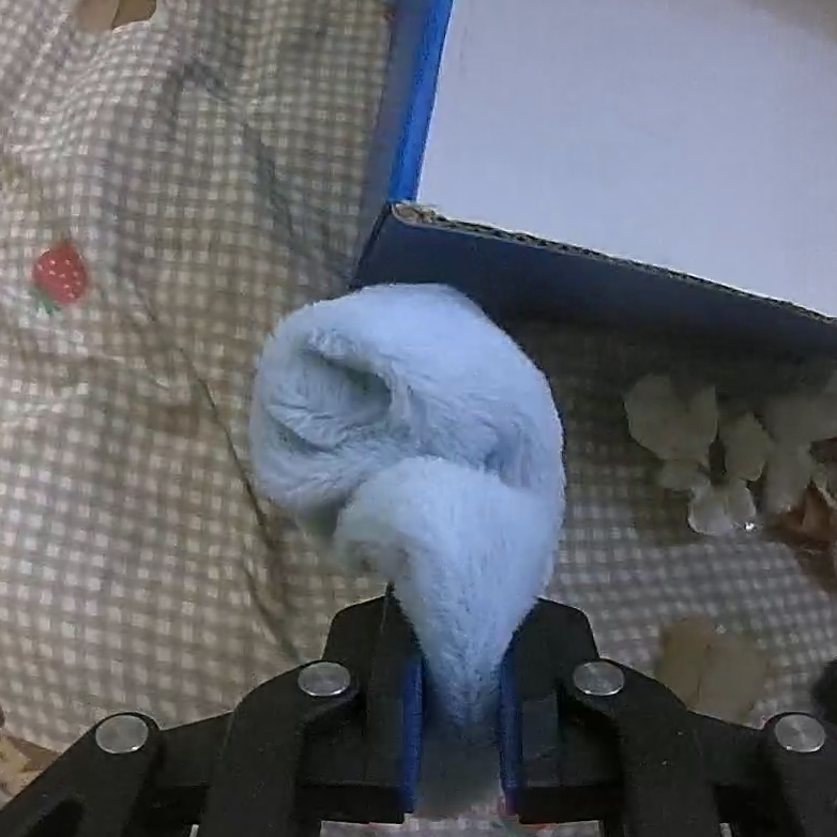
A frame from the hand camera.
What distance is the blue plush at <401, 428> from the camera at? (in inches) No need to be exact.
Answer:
Approximately 4 inches.
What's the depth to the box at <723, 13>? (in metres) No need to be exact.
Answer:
Looks like 0.26 metres.
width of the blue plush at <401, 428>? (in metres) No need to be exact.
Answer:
Something like 0.06 metres.
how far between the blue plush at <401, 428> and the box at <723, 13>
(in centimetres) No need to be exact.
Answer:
The distance is about 27 centimetres.
